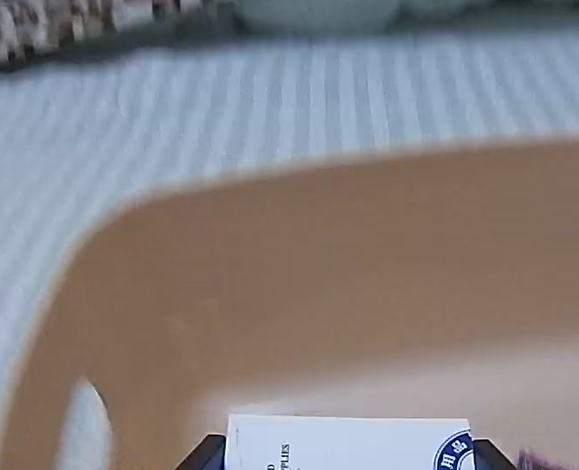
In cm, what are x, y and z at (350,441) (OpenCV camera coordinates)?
(1.3, 4.5, 13.7)

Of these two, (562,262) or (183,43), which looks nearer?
(562,262)

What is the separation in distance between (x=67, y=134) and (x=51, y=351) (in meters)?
0.372

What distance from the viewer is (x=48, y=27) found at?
23.63 inches

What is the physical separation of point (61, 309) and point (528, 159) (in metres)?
0.178

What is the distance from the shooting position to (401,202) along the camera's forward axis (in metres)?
0.245

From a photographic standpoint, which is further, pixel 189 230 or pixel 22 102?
pixel 22 102

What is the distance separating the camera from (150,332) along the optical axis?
0.827 feet

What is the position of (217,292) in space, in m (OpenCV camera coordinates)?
(-0.029, 0.023, 0.261)

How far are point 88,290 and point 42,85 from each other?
1.476 feet

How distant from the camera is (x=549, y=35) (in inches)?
23.63

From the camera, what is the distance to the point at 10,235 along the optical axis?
16.36 inches

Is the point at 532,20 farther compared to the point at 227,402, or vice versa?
the point at 532,20

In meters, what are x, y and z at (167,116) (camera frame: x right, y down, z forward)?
(-0.101, -0.098, 0.520)

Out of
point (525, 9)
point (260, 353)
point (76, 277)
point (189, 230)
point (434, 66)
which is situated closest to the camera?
point (76, 277)

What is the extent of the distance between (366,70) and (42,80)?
31.9cm

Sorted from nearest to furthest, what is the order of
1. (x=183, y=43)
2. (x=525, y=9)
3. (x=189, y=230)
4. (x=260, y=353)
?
(x=189, y=230)
(x=260, y=353)
(x=183, y=43)
(x=525, y=9)

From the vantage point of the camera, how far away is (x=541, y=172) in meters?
0.240

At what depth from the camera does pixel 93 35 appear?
1.993ft

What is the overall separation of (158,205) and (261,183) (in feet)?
0.127

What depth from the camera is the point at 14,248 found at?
40.2 cm

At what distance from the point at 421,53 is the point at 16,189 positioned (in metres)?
0.372

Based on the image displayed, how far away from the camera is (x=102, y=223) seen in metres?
0.228
